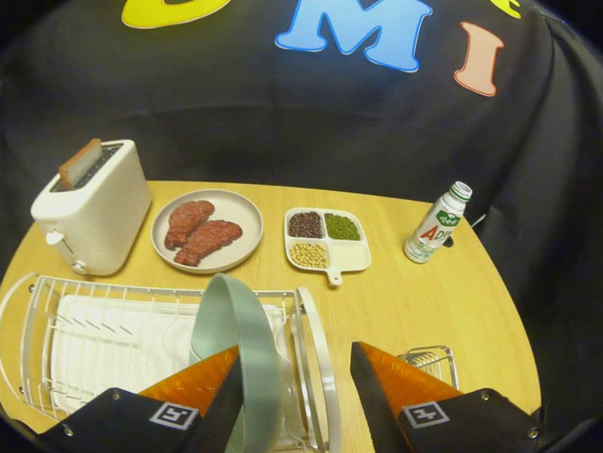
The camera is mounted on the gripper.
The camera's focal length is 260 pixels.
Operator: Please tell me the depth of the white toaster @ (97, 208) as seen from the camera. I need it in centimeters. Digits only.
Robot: 27.4
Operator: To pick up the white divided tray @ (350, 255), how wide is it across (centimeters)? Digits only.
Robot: 15.4
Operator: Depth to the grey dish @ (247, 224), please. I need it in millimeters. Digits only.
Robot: 464
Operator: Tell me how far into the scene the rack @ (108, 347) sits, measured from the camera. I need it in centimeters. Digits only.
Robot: 26.3
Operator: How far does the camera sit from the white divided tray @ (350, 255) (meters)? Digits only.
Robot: 0.449
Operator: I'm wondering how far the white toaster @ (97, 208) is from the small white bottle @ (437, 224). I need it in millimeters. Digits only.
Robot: 532
